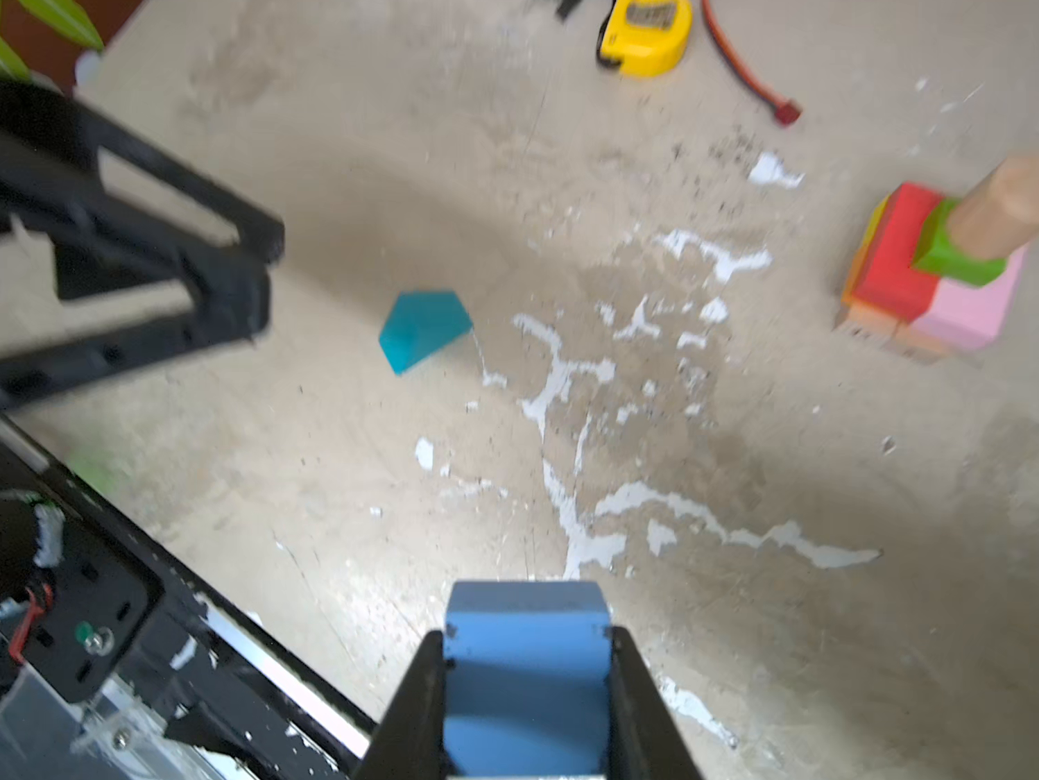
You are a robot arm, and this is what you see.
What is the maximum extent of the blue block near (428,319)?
around 57 mm
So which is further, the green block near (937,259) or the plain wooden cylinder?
the green block
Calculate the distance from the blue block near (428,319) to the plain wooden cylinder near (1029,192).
around 273 mm
